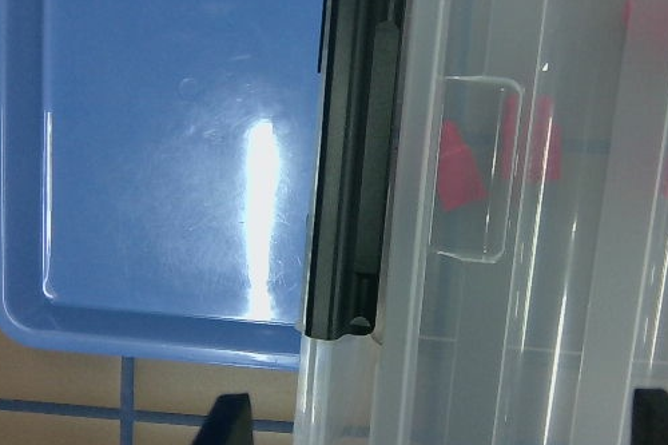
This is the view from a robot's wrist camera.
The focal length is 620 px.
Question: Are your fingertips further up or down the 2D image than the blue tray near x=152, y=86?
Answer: down

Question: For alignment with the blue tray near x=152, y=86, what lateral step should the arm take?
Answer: left by 7.3 inches

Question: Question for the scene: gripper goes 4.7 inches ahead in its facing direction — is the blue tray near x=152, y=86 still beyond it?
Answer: yep

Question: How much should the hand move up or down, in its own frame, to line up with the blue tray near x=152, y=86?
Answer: up by 3.7 inches

